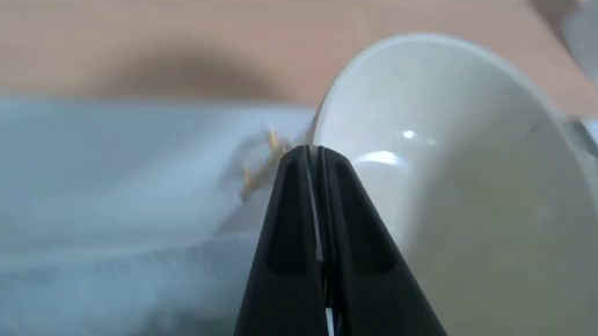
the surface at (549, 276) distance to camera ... 0.17 m.
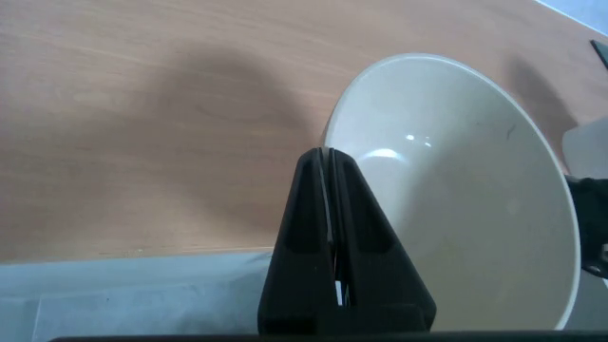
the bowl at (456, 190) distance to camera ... 0.19 m.
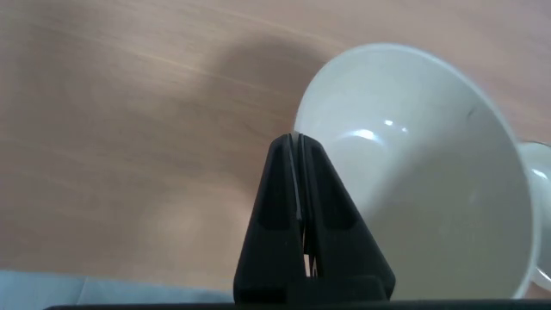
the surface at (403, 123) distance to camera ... 0.19 m.
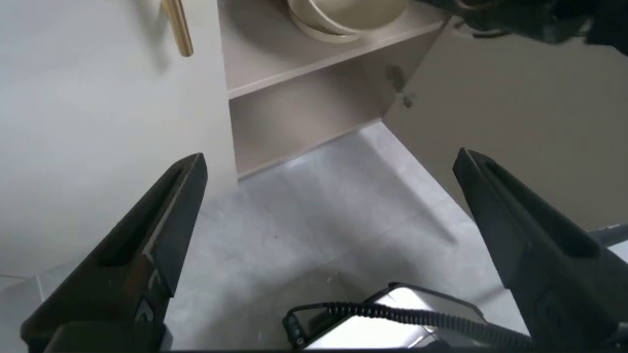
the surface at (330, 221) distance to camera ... 0.78 m.
